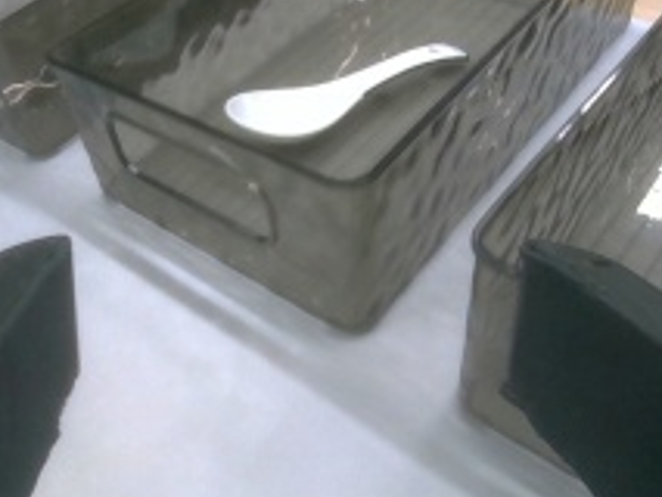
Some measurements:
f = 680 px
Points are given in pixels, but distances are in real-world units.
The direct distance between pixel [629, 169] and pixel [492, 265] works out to 6.1 inches.
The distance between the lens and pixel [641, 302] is 3.4 inches.
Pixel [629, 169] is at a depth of 11.7 inches.
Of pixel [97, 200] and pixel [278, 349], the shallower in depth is pixel [278, 349].
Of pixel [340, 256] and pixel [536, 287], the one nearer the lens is pixel [536, 287].
